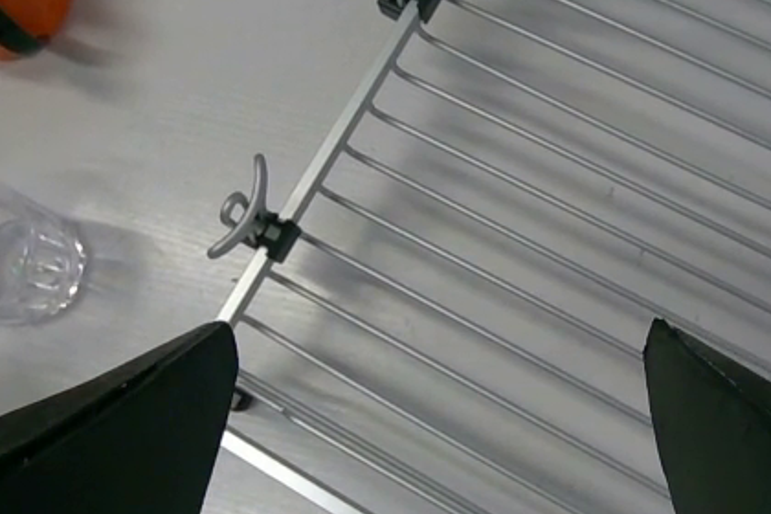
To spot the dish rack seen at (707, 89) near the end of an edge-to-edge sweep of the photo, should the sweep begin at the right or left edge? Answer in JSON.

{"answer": "left"}

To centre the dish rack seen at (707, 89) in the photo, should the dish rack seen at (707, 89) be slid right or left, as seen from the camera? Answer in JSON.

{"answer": "left"}

